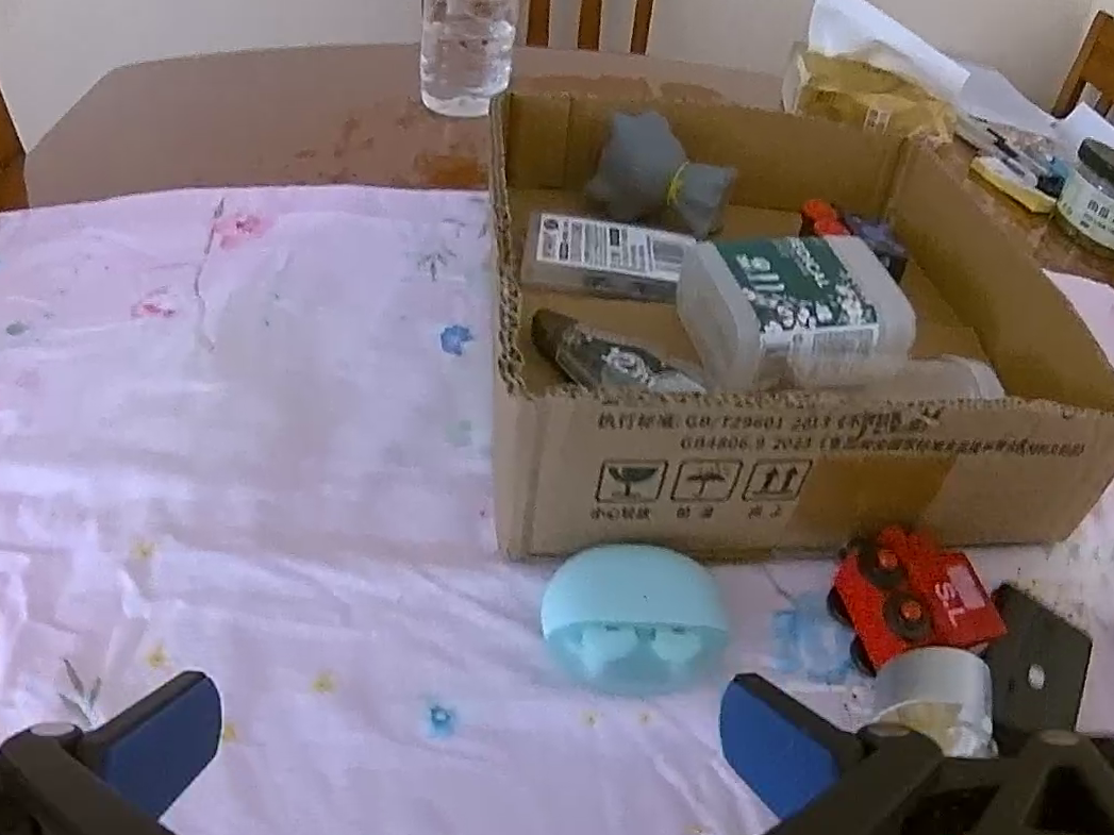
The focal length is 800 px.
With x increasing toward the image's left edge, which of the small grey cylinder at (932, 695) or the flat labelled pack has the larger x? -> the flat labelled pack
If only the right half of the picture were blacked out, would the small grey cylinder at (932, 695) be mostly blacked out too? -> yes
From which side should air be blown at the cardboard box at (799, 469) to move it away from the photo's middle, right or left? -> left
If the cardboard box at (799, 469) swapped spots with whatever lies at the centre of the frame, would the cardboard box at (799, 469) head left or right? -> left
